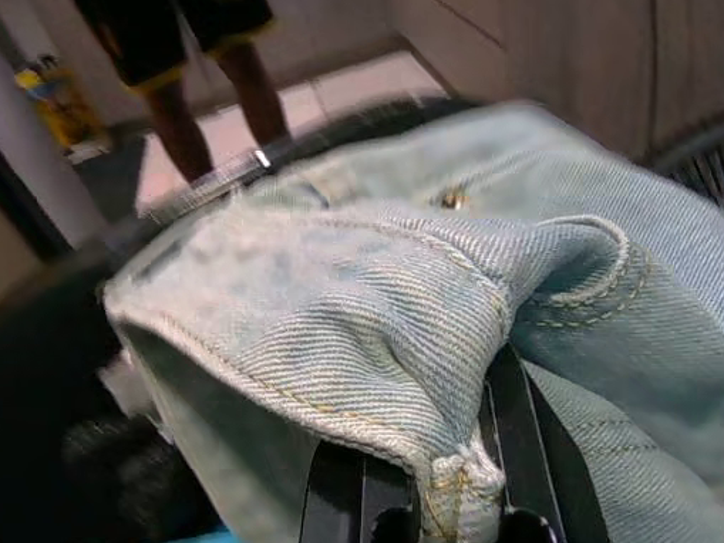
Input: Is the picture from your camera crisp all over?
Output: No, it is somewhat soft and grainy, with blur in parts of the scene.
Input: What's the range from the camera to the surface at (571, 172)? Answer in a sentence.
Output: The camera sees the surface at (571, 172) at a depth of 0.146 m.
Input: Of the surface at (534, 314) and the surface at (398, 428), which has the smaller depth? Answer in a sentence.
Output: Of the surface at (534, 314) and the surface at (398, 428), the shallower in depth is the surface at (398, 428).
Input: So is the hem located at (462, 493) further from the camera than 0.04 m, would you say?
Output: Yes.
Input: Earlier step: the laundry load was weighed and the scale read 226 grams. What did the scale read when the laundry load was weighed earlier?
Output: 226 grams
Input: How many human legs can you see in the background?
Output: Two legs
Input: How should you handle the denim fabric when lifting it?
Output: Grip a thick seam firmly and lift slowly so the cloth doesn't slip or snag.
